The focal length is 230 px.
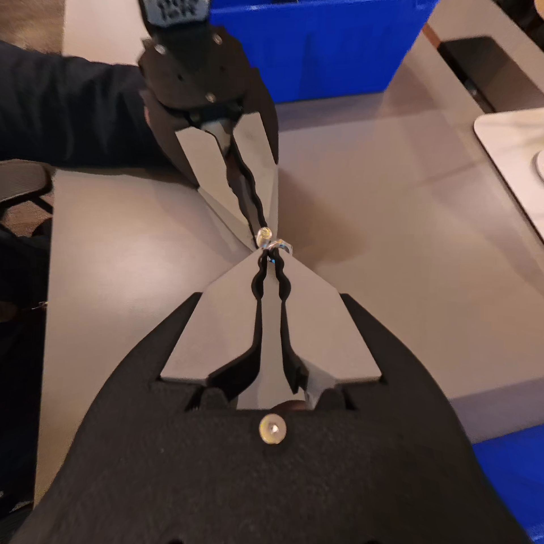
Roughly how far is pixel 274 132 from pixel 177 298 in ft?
0.571

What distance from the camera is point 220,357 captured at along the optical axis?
0.069 metres

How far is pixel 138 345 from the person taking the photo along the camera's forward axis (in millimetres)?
73

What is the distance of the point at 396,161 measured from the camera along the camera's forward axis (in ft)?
0.969

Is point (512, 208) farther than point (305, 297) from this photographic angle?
Yes

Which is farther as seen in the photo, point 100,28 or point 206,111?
point 100,28

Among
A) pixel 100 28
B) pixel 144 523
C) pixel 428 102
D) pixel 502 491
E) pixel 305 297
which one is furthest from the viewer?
pixel 100 28

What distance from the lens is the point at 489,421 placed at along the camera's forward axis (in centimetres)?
20.1

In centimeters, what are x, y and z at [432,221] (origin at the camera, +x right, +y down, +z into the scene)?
(18.8, -6.0, 26.8)

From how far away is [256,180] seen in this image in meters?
0.174

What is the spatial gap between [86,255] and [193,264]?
11.3 centimetres

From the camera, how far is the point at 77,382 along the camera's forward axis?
0.201 meters

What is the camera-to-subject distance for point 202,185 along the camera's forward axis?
0.165 meters

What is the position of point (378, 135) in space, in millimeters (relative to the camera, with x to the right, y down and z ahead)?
(145, -185, 310)

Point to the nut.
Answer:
(279, 246)

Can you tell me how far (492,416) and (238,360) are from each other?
0.265 m

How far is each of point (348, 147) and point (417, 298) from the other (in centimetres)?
20.9

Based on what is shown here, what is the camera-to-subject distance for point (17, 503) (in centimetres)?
35.3
